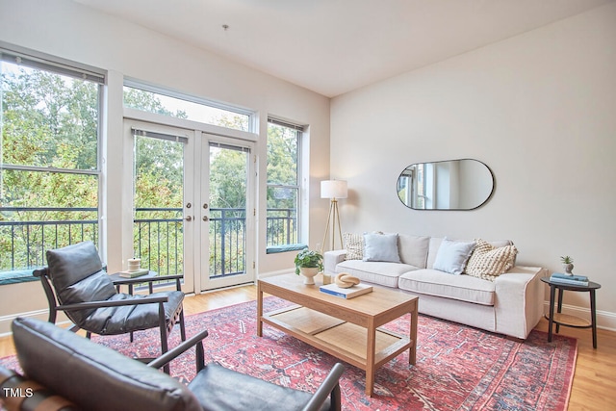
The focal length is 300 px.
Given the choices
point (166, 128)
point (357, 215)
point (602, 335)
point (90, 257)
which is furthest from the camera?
point (357, 215)

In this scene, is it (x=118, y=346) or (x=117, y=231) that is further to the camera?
(x=117, y=231)

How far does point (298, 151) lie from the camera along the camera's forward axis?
4.97 metres

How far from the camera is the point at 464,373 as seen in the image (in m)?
1.99

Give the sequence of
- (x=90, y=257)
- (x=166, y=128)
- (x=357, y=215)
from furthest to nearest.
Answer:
1. (x=357, y=215)
2. (x=166, y=128)
3. (x=90, y=257)

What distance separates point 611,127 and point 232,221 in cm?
417

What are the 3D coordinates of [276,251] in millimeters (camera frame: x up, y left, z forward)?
(-692, 469, 4469)

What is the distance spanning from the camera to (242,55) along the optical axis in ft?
12.4

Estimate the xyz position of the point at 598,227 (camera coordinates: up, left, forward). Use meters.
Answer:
(-0.21, -2.74, 2.81)

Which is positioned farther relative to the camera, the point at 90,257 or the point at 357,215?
the point at 357,215

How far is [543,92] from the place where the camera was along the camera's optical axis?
310cm

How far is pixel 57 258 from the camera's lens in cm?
182

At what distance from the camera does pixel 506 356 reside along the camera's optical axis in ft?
7.32

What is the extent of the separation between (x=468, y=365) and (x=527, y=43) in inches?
130

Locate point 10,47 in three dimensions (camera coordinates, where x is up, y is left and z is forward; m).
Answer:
(1.36, 2.57, 2.57)

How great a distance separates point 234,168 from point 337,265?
190 cm

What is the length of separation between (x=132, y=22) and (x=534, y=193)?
4.61 meters

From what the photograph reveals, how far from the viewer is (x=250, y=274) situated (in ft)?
14.0

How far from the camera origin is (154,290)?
3.37 metres

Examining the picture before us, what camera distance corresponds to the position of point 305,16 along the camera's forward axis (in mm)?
3004

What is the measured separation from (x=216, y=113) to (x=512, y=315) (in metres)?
3.90

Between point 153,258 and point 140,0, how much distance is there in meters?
2.61
